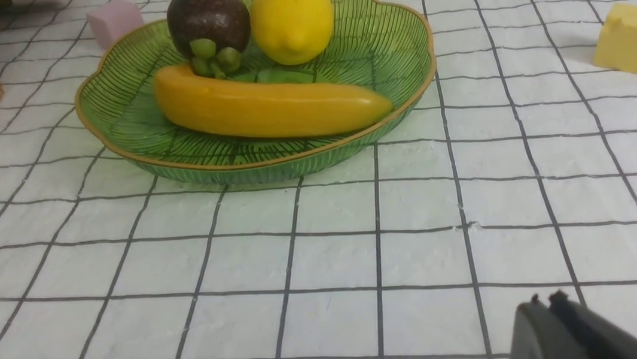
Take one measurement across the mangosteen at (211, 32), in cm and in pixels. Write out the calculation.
Real span ≈ 6.2 cm
Edges: (170, 32), (250, 32)
Span in the image = 250 - 170 = 80 px
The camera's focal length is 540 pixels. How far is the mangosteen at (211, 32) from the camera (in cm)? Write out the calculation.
Distance = focal length · real span / span in the image = 540 · 6.2 / 80 = 41.9 cm
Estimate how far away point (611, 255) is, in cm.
27.2
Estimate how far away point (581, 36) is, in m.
0.430
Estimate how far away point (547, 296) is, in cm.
25.9
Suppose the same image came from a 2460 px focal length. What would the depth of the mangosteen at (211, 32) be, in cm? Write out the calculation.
Distance = focal length · real span / span in the image = 2460 · 6.2 / 80 = 190.7 cm
